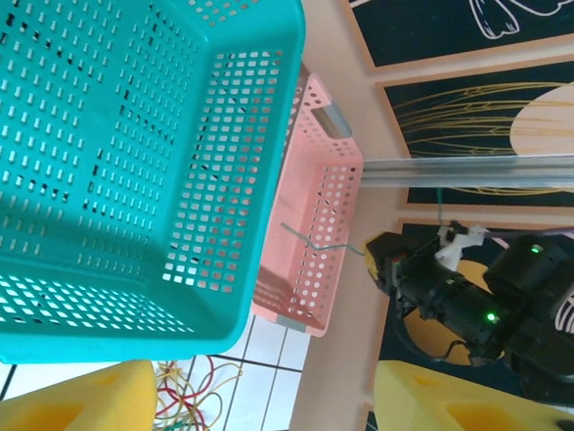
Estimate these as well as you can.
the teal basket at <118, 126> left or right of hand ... left
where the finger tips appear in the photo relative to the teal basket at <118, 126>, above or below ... below
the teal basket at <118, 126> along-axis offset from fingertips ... 28.3 cm
